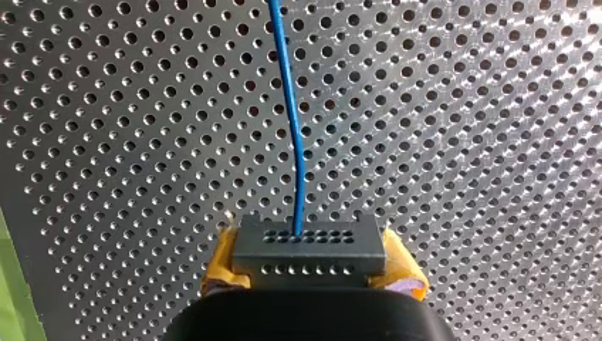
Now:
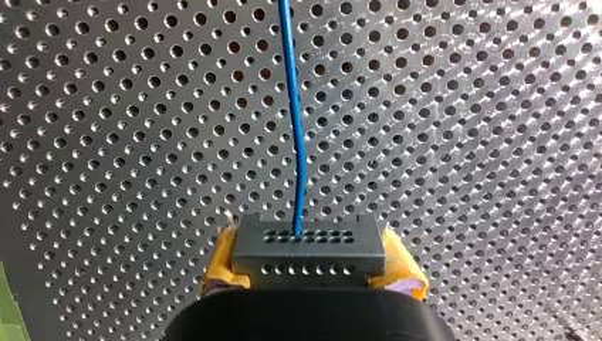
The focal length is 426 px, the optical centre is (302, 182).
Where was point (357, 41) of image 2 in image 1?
[364, 52]
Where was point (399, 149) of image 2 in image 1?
[406, 156]
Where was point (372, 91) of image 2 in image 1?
[379, 99]
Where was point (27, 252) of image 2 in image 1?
[45, 256]
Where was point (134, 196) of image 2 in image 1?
[149, 202]
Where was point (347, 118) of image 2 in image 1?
[355, 125]
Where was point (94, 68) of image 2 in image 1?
[113, 79]
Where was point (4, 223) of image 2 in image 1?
[25, 229]
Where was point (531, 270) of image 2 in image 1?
[538, 275]
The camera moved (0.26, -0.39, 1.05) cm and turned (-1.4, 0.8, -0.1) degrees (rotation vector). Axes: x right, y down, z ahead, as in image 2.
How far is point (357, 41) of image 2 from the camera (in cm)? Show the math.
In image 1: (364, 52)
Lens distortion: small
With the camera's turn undone = (364, 52) rotated by (1.4, -0.8, 0.1) degrees = (359, 41)
Shift in x = 359 - 357 = 2 px, too small to triangulate
Depth ~ 30.7 cm
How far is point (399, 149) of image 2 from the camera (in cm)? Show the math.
In image 1: (406, 156)
Lens distortion: small
With the camera's turn undone = (406, 156) rotated by (1.4, -0.8, 0.1) degrees = (400, 146)
Shift in y = 146 - 149 = -3 px, too small to triangulate
Depth ~ 34.7 cm
